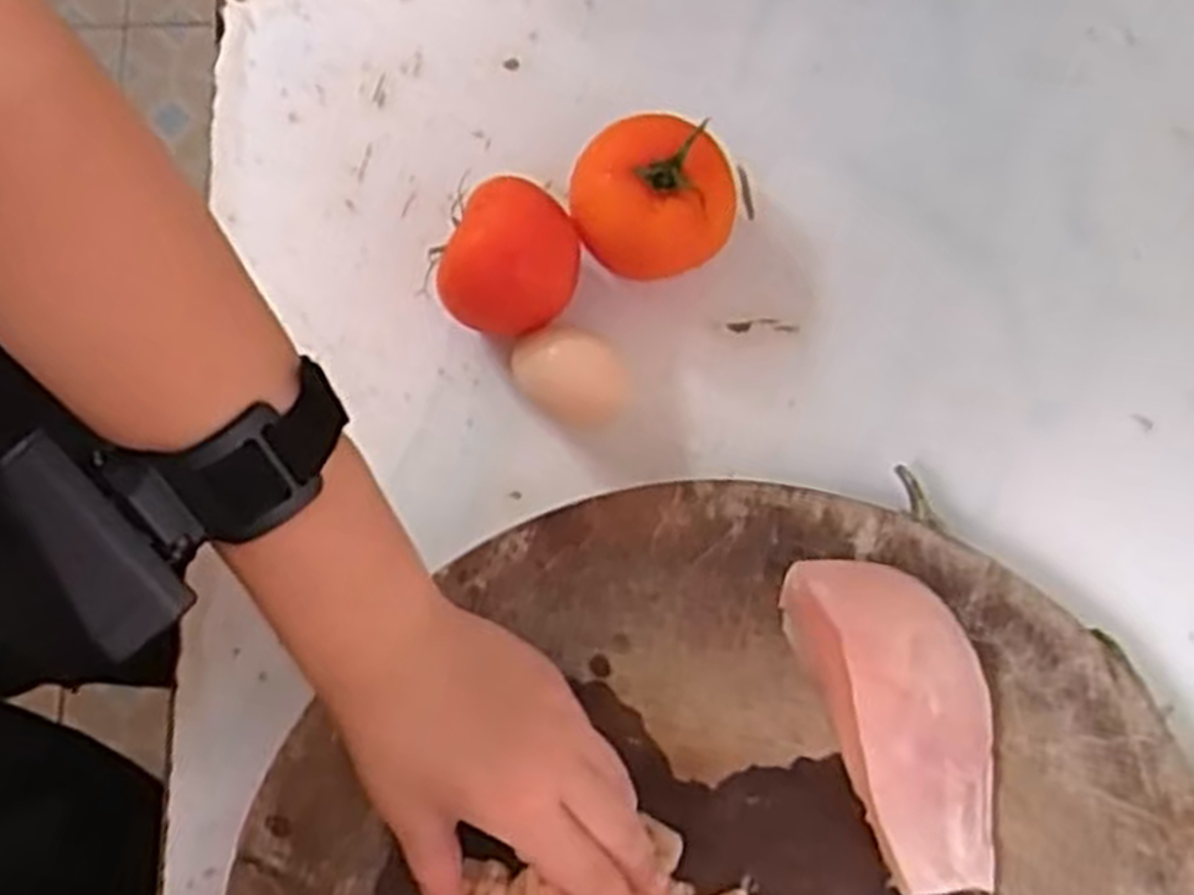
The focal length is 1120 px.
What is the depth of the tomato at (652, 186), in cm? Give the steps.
Edge pixels: (567, 196), (738, 196)
True span ~ 7.7 cm
Apparent span = 738 - 567 = 171 px
Distance = focal length * true span / apparent span = 1120 * 7.7 / 171 = 50.4 cm
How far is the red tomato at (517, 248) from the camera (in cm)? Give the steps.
Edge pixels: (507, 175), (507, 340)
True span ~ 7.3 cm
Apparent span = 340 - 175 = 165 px
Distance = focal length * true span / apparent span = 1120 * 7.3 / 165 = 49.6 cm
